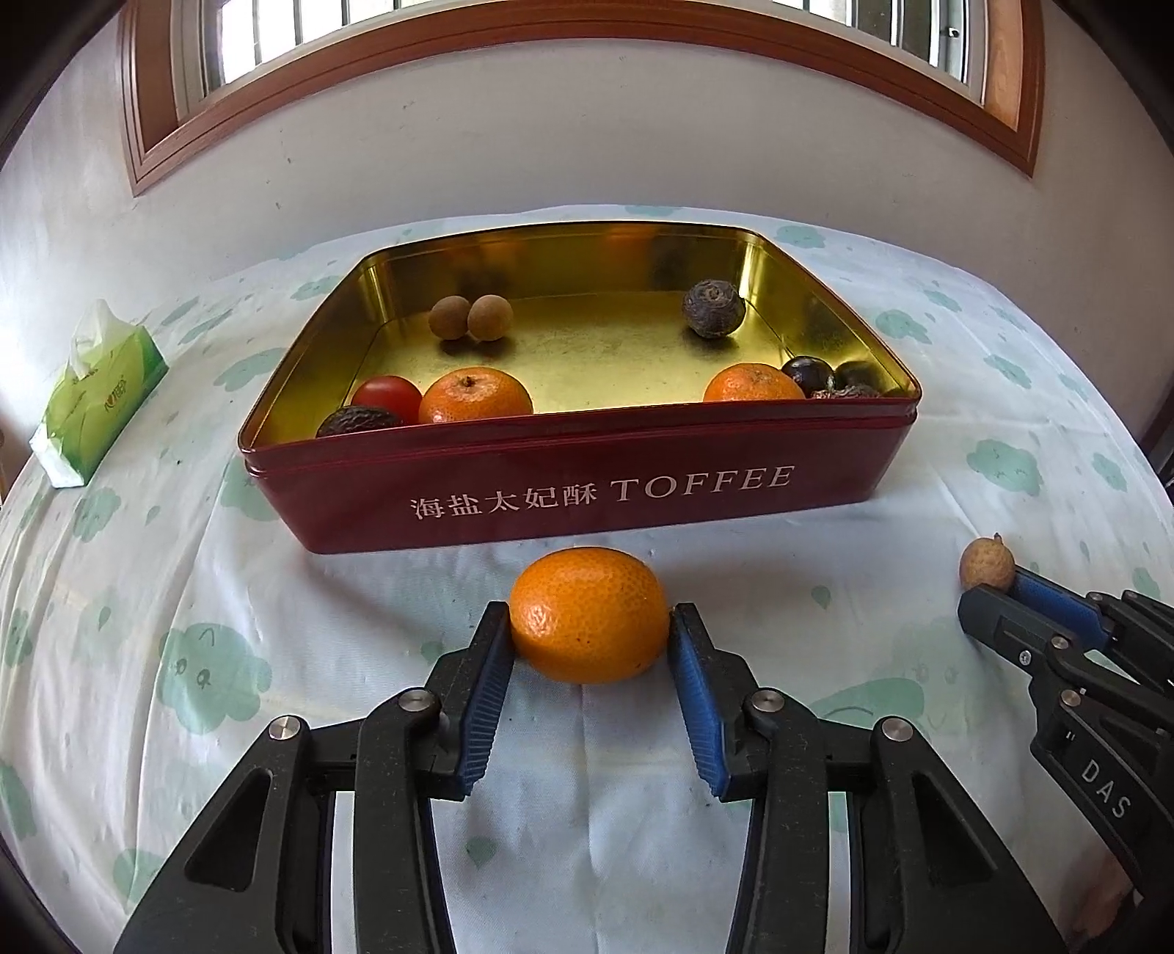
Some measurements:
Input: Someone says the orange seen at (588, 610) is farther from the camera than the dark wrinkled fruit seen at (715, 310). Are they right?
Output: no
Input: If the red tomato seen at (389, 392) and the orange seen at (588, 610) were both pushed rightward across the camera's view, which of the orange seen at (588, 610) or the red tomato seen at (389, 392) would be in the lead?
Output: the orange
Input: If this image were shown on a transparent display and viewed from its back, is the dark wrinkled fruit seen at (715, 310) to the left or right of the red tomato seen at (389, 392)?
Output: left
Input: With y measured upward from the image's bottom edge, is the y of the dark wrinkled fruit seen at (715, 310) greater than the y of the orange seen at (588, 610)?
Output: yes
